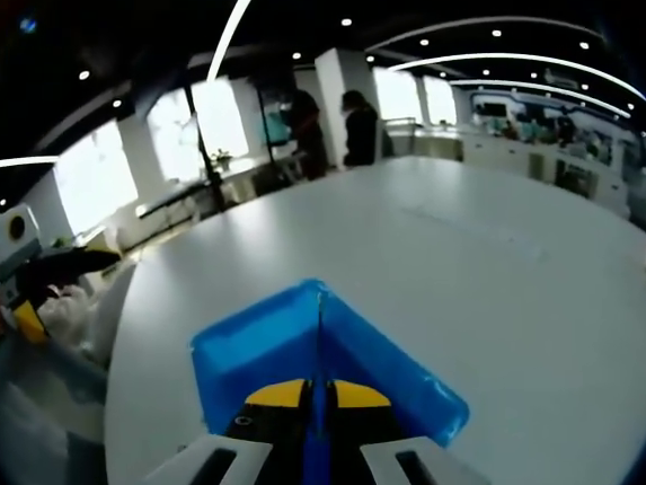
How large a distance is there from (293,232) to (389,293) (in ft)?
0.819

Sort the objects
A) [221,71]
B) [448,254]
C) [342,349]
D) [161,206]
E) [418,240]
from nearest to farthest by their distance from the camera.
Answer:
[342,349] < [448,254] < [418,240] < [161,206] < [221,71]

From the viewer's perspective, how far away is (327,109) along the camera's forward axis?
11.397ft

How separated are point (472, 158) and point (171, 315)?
103.26 inches

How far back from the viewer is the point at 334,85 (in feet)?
10.032

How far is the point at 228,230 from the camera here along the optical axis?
0.551 metres

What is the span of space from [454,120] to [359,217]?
247.14 inches

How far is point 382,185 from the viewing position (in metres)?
0.645

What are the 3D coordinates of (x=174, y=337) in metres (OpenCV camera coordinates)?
(-0.187, 0.116, 0.240)

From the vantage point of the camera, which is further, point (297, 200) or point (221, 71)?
point (221, 71)

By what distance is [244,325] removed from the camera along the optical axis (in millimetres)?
183

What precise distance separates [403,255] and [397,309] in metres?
0.107

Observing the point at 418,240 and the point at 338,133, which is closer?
the point at 418,240

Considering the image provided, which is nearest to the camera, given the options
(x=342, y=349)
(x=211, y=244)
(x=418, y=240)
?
(x=342, y=349)

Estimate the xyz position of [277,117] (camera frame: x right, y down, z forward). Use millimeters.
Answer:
(-326, -934, 1585)

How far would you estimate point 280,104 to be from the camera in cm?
165.5

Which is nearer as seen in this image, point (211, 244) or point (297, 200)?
point (211, 244)

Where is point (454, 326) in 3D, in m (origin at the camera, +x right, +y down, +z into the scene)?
(0.126, 0.077, 0.192)

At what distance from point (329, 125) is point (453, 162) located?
10.587 ft

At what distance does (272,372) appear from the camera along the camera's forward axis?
0.182 metres

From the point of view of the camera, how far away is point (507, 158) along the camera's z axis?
161.8 cm

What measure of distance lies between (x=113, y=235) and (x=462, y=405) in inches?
176.07

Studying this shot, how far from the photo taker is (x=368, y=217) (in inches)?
17.97
